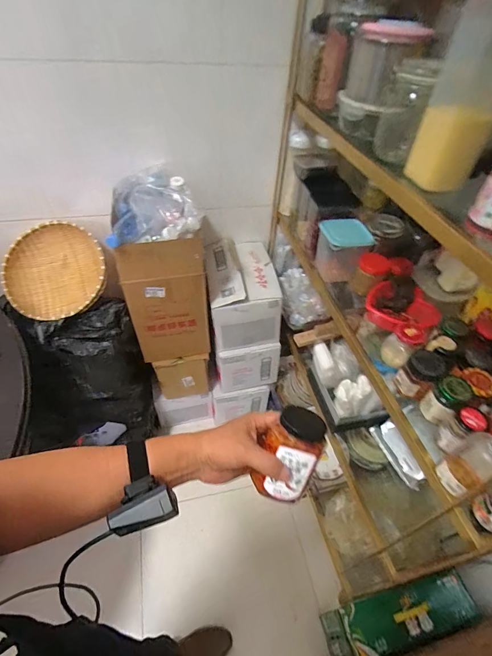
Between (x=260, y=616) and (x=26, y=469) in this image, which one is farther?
(x=260, y=616)

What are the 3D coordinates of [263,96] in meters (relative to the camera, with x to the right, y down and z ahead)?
(0.056, -0.742, 1.093)

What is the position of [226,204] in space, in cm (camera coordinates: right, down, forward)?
(-7.4, -47.6, 131.5)

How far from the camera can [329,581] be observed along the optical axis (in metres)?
1.114

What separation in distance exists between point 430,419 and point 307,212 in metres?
0.692

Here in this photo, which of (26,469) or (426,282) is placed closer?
(26,469)

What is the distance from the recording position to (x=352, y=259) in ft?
3.220

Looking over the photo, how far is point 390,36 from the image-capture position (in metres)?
0.633

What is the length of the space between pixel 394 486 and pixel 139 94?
60.60 inches

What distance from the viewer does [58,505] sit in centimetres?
36.8

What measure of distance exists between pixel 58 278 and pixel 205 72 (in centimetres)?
82.4

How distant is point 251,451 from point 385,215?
84.2cm

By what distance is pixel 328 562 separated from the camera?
1.140m

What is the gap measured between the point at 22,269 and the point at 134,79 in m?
0.719

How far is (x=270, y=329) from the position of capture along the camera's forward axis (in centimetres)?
124.9

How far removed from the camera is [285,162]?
1.127m

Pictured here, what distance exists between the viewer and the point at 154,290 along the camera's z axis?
103.8 centimetres

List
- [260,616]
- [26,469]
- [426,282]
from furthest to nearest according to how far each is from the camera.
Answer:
[260,616]
[426,282]
[26,469]

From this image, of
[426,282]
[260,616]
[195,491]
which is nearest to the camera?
[426,282]

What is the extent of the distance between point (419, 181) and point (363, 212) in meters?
0.386

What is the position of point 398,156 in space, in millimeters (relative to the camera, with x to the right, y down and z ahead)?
(309, -347, 692)

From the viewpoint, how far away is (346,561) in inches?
44.12
